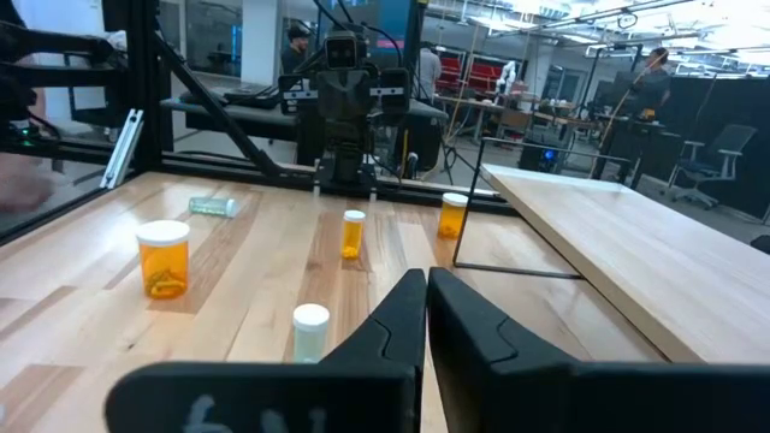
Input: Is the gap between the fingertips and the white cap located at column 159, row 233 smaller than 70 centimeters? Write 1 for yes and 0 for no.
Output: 1
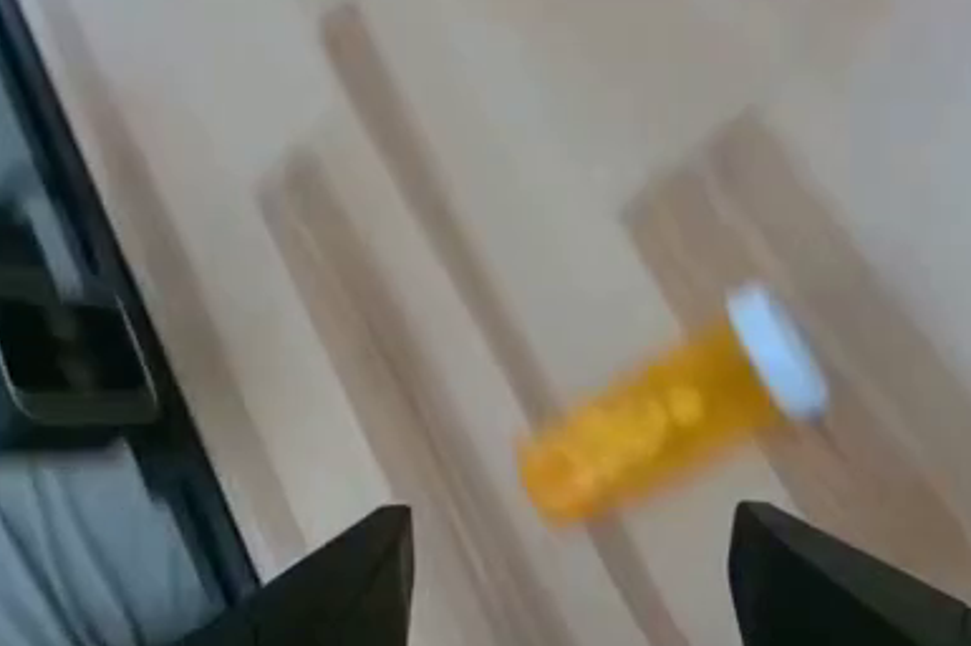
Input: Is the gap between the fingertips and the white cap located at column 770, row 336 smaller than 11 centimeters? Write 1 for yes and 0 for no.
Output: 1
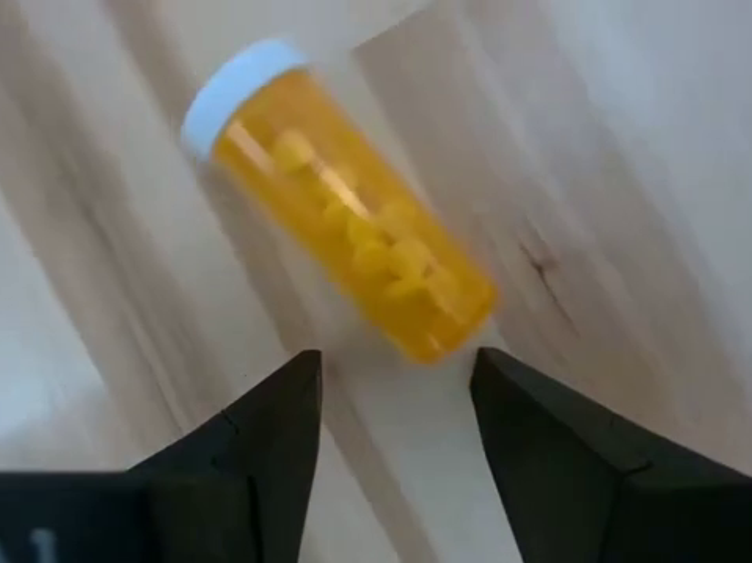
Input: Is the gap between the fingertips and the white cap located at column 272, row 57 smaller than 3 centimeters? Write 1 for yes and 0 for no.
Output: 0
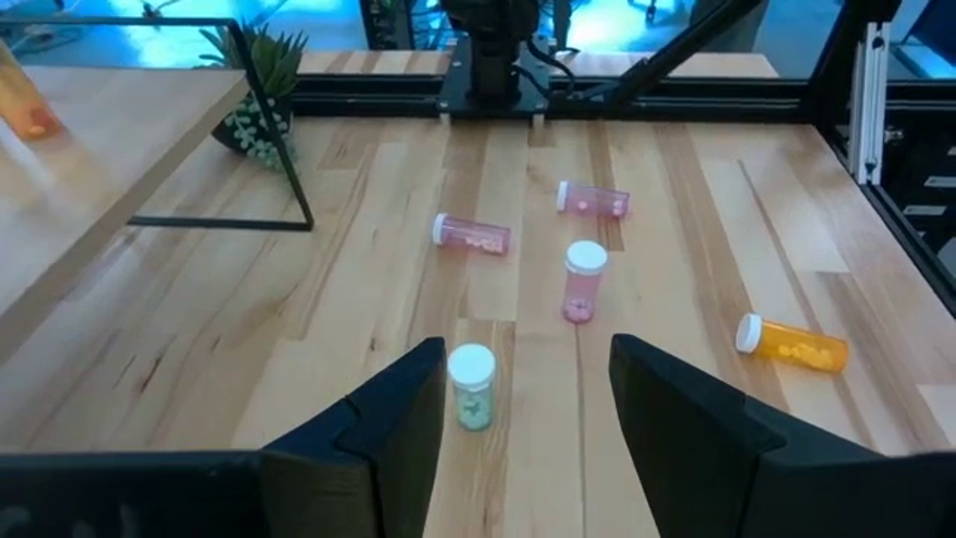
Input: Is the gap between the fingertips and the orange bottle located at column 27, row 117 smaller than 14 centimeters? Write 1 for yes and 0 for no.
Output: 0
